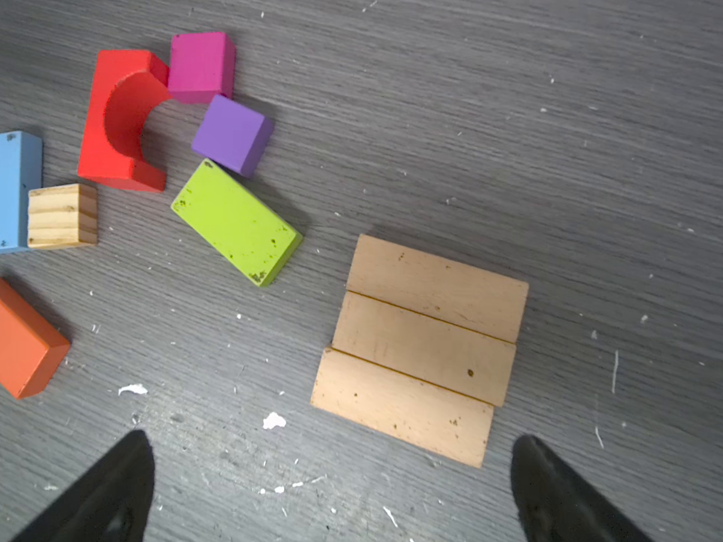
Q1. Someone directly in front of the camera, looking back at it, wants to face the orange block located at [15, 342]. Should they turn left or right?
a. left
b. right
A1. b

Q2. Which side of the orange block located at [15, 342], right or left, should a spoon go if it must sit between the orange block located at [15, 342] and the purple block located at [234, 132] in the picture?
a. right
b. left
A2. a

